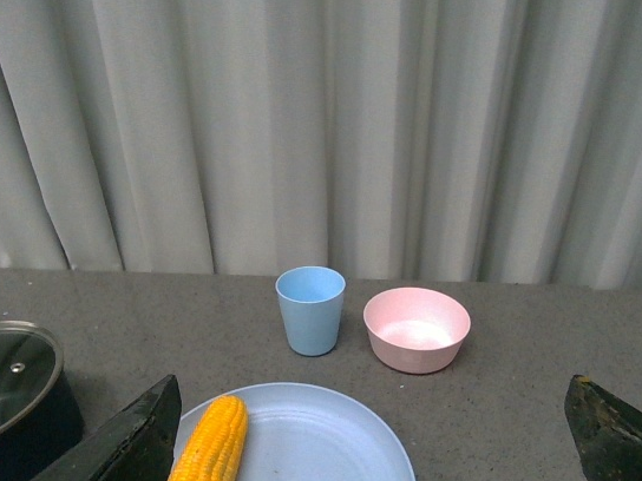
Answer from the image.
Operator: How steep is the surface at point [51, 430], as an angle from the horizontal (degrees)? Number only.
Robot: 86
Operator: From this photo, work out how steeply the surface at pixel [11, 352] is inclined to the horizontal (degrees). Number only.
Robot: 48
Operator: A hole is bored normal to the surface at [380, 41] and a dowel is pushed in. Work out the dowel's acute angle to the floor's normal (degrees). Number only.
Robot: 88
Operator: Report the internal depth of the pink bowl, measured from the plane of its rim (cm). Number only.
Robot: 4
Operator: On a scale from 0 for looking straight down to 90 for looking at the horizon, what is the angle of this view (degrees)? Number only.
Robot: 65
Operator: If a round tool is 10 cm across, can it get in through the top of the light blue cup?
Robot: no
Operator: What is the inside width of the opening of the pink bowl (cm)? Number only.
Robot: 11
